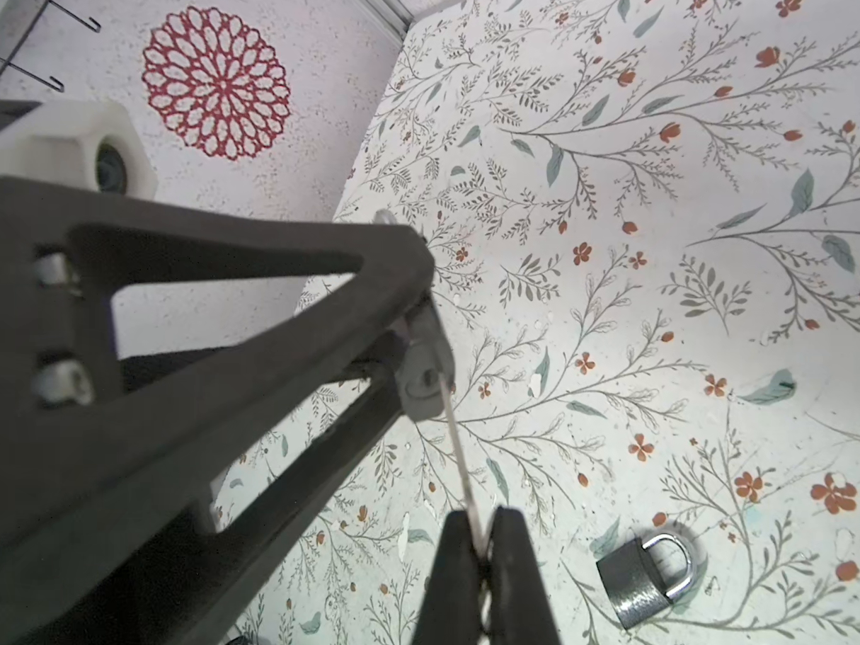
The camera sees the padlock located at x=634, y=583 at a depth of 24.7 cm.
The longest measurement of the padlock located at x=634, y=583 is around 4.8 cm.
